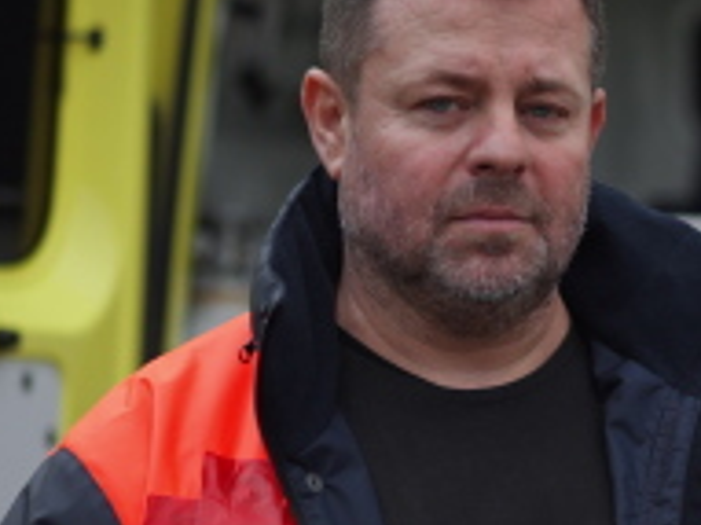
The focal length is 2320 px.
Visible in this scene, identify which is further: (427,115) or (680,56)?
(680,56)

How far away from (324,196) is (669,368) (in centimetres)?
36

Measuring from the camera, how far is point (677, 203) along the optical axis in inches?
259

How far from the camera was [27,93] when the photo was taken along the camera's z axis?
3.26 meters

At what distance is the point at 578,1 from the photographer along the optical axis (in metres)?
2.00

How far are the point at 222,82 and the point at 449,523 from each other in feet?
7.51

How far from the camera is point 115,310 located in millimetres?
3075

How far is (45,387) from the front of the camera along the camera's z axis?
298 centimetres

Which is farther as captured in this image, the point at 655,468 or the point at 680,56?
the point at 680,56

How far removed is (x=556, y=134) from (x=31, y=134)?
142 cm

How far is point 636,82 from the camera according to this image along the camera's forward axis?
23.1ft

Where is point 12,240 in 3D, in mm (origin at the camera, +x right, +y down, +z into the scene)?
(-461, -30, 3253)

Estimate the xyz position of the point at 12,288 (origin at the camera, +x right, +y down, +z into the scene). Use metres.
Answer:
(-0.43, 0.03, 3.06)

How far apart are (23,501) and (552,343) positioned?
1.63 feet

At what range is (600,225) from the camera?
7.14 feet

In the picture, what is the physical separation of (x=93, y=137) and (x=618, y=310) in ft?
3.94

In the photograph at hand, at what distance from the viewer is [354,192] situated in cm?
204

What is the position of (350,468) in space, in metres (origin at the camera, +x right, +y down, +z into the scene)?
(0.00, 0.17, 1.94)

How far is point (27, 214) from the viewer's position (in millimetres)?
3257

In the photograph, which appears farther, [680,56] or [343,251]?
[680,56]

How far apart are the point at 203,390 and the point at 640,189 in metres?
5.14
